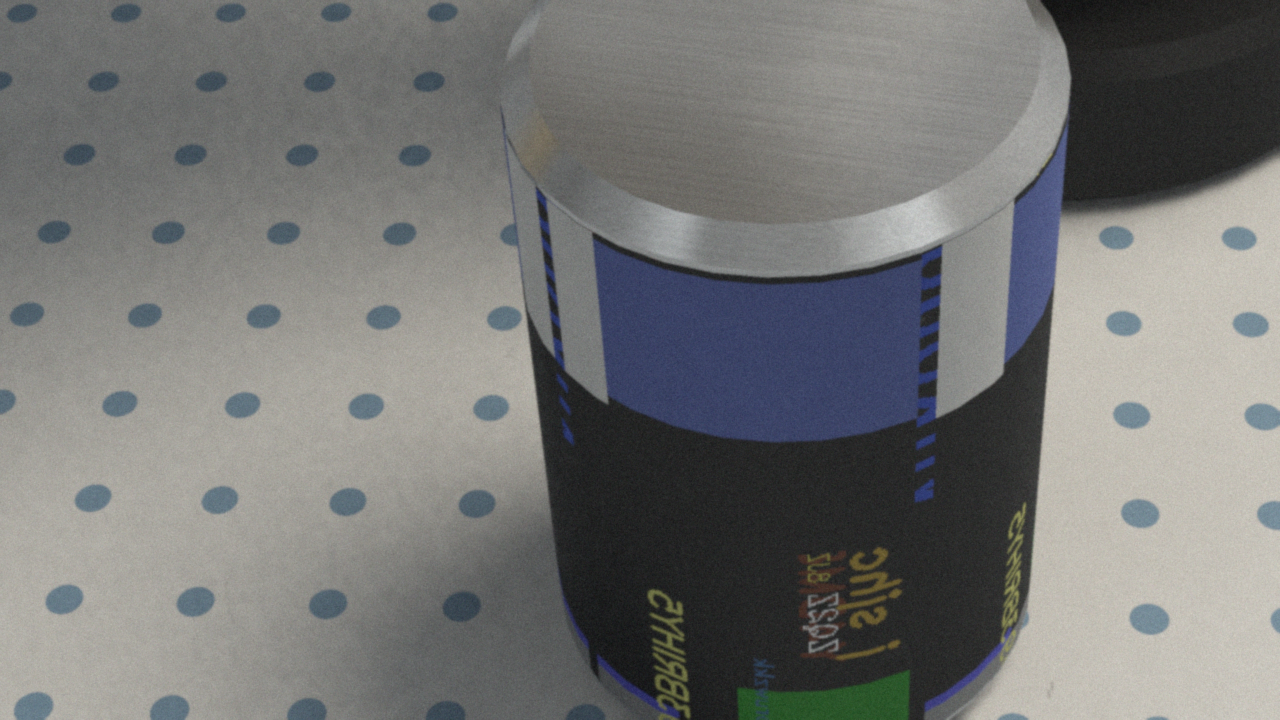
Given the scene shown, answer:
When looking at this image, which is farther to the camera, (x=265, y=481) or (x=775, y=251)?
(x=265, y=481)

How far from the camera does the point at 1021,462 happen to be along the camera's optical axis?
36.2 cm

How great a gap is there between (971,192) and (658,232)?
39 millimetres

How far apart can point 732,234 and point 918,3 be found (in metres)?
0.05

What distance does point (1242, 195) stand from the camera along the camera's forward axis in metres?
0.47

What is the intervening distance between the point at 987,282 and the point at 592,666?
4.10 inches

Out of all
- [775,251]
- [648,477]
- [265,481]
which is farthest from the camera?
[265,481]

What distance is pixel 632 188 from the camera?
316 millimetres

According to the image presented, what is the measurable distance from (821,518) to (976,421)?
24 millimetres

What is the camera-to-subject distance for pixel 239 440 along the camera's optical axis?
441 millimetres

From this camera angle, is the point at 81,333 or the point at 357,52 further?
the point at 357,52

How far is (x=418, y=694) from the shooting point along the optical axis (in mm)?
402

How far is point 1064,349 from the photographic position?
1.461ft

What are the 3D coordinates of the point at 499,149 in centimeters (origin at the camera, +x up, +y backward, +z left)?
(4.0, -49.0, 2.7)

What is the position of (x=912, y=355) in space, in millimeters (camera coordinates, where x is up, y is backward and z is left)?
(1, -325, -34)

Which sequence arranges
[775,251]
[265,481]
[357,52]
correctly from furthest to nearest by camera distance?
[357,52], [265,481], [775,251]

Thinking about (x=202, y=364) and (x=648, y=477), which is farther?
(x=202, y=364)

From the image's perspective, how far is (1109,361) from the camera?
443 millimetres

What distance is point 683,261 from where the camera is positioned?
313 mm

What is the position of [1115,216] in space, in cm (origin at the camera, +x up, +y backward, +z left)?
(2.6, -46.8, -8.6)

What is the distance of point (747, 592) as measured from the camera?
14.00 inches

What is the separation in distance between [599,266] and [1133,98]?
0.525ft

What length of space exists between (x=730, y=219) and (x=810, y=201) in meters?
0.01
